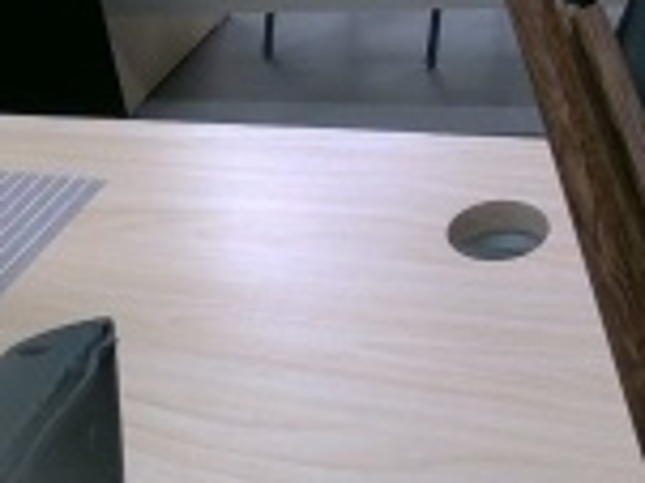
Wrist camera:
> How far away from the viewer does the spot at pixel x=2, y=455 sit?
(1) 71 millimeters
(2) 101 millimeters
1
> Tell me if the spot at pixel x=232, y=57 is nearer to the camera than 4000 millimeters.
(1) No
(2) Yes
2
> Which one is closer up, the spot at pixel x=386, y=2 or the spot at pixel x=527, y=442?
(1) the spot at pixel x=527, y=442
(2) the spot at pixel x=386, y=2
1
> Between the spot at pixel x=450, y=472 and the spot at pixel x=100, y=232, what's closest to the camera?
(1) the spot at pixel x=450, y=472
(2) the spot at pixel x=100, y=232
1
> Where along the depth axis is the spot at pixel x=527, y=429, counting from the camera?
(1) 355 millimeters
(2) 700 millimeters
1
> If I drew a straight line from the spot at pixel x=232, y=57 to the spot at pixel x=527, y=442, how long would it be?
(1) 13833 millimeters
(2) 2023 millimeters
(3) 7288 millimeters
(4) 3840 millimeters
2
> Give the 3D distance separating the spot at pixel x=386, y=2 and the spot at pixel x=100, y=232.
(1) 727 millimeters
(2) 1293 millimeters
2
